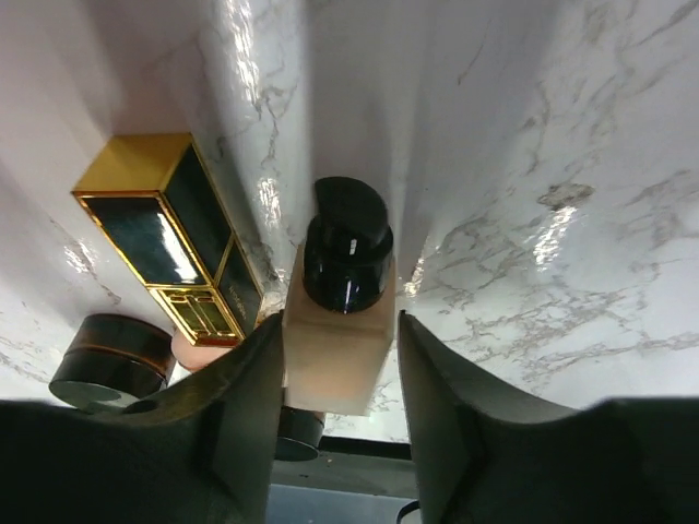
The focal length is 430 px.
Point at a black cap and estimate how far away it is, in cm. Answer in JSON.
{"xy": [347, 261], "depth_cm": 10.4}
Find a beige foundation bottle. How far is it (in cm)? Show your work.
Position in the image: (336, 354)
Edge pixels: (289, 292), (394, 299)
Span in the image = sqrt((394 - 289)^2 + (299 - 292)^2) = 105 px
Physical span: about 3.0 cm
Depth = focal length * physical span / span in the image = 430 * 3.0 / 105 = 12.3 cm
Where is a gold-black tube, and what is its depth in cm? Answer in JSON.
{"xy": [176, 234], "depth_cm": 10.6}
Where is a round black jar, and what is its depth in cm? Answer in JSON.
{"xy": [110, 361], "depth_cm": 17.5}
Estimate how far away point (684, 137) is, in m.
0.096
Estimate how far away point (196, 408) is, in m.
0.071
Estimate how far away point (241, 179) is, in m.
0.119
